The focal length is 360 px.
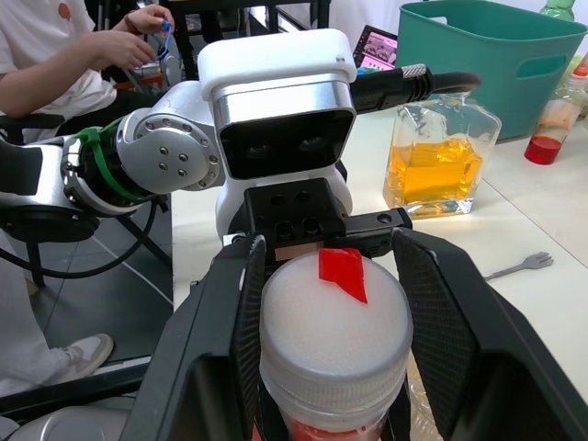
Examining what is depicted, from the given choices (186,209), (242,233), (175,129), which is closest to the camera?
(242,233)

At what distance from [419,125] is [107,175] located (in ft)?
0.922

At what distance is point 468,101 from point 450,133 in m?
0.036

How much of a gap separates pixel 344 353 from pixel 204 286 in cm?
3.4

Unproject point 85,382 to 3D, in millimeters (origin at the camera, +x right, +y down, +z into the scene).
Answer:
(-521, 418, 898)

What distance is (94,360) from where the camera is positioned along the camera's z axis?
99.8 cm

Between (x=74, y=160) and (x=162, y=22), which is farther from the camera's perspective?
(x=162, y=22)

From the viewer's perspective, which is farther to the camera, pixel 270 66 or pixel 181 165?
pixel 181 165

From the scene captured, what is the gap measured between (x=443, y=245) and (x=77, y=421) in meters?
0.402

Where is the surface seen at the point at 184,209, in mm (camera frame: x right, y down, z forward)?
(-125, -8, 413)

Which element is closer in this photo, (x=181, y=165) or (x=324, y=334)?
(x=324, y=334)

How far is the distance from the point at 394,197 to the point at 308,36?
0.321 meters

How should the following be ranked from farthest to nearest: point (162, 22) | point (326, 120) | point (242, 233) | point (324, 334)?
point (162, 22) > point (242, 233) > point (326, 120) > point (324, 334)

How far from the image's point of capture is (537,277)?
341mm

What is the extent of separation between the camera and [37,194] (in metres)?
0.248

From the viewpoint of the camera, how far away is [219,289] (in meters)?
0.072

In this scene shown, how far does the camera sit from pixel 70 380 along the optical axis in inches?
37.26

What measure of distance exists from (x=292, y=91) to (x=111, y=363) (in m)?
1.153

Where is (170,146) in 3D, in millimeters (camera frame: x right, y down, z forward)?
(-73, -42, 215)

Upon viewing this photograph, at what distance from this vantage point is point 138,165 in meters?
0.228

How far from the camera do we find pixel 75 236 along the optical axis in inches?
10.80

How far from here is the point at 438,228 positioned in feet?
1.299

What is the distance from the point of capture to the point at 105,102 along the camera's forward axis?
0.973 meters
